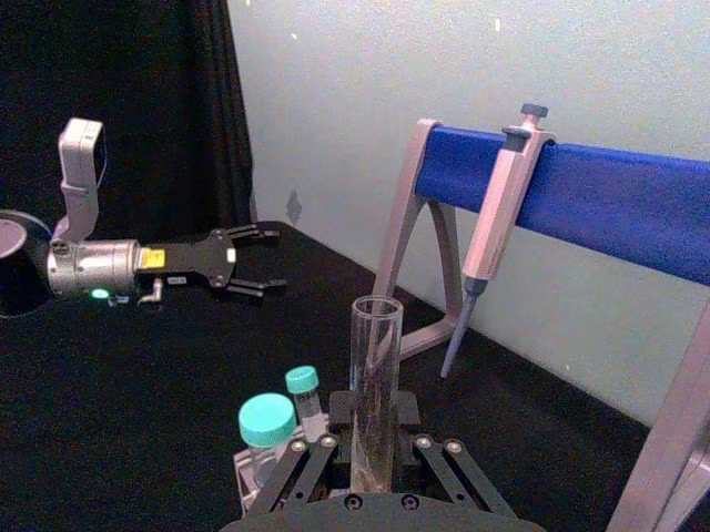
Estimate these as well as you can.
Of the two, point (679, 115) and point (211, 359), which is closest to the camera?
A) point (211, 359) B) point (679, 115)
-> B) point (679, 115)
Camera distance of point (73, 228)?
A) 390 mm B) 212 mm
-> A) 390 mm
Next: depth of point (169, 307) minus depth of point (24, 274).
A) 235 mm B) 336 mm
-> A) 235 mm
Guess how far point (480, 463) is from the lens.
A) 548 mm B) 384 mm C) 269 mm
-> B) 384 mm
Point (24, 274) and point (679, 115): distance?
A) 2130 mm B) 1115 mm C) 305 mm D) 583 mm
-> D) 583 mm
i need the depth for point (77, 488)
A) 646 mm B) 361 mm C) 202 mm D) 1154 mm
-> B) 361 mm
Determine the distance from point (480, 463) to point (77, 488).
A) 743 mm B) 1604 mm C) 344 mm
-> C) 344 mm
